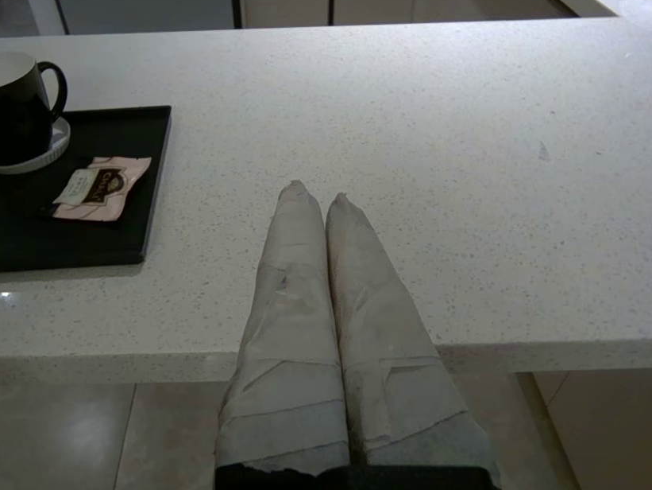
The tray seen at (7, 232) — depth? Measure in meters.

roughly 0.428 m

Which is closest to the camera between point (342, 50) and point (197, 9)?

point (342, 50)

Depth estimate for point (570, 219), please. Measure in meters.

roughly 0.471 m

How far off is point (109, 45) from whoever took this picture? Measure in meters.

roughly 0.710 m

